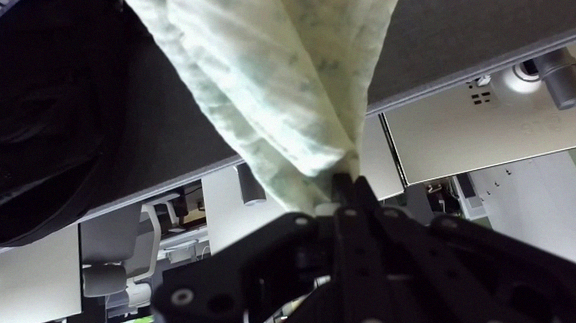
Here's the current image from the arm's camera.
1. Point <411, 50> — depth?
Depth: 0.514 metres.
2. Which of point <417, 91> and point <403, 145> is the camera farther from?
Point <403, 145> is farther.
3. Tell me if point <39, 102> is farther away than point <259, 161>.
Yep
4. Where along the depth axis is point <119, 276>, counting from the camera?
The depth is 1.051 metres.
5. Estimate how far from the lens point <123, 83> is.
It's about 0.703 metres away.
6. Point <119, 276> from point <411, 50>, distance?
About 1.004 metres, straight-line.
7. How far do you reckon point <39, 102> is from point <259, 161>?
Straight line: 0.550 metres.
